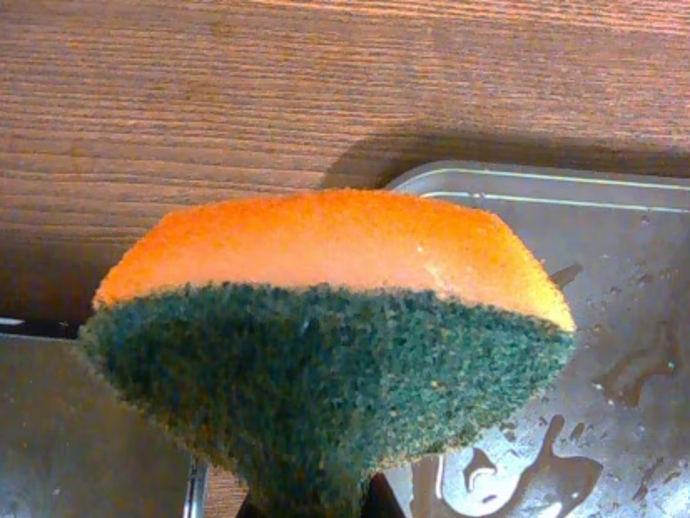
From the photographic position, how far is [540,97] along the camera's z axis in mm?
259

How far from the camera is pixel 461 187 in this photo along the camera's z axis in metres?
0.259

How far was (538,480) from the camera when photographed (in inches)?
11.52

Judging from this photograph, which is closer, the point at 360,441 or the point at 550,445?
the point at 360,441

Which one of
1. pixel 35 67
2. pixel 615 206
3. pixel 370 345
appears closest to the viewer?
pixel 370 345

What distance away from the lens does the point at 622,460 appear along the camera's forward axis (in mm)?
299

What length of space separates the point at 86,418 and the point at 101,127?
134 millimetres

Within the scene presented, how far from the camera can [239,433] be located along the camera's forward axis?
6.6 centimetres

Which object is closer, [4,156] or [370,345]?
[370,345]

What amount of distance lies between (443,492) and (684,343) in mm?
151

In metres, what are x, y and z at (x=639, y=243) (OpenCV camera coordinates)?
(0.149, -0.008, 0.279)

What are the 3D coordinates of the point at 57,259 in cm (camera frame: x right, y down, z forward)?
(-12.8, 0.0, 23.7)

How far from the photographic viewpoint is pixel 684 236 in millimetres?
282

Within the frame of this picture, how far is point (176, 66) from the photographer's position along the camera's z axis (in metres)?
0.232

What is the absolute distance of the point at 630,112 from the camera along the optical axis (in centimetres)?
26.7

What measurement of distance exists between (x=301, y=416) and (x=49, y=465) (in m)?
0.242

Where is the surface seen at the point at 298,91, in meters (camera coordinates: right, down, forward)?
(-0.021, -0.074, 0.242)

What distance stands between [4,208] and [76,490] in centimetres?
13.7

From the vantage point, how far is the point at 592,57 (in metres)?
0.260

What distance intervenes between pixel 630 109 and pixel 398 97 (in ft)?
0.377

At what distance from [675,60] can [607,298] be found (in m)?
0.119

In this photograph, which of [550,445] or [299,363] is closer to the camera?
[299,363]

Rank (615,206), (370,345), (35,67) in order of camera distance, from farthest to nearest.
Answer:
(615,206)
(35,67)
(370,345)
